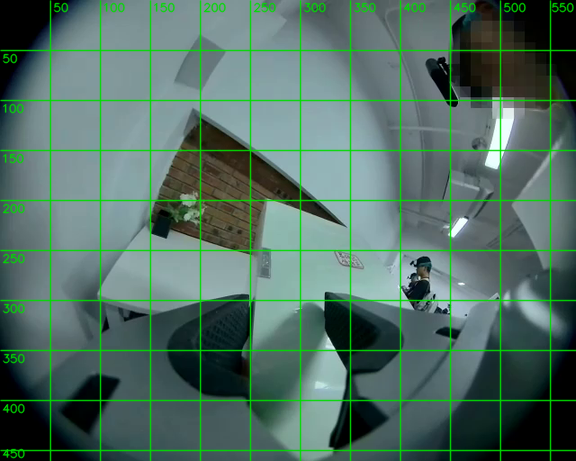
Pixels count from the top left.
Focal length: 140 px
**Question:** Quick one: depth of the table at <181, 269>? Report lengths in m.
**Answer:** 0.511 meters

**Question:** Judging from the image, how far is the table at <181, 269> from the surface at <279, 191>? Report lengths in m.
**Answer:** 0.868 meters

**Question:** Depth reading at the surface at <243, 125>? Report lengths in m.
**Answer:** 0.642 meters

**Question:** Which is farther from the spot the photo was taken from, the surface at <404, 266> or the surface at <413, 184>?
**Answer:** The surface at <404, 266>

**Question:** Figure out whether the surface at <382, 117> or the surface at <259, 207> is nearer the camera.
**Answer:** The surface at <259, 207>

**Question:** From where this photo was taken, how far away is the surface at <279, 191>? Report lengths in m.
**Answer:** 1.095 meters

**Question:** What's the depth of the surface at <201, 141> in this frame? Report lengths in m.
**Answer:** 0.664 meters

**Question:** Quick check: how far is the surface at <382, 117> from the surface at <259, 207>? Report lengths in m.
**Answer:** 2.128 meters

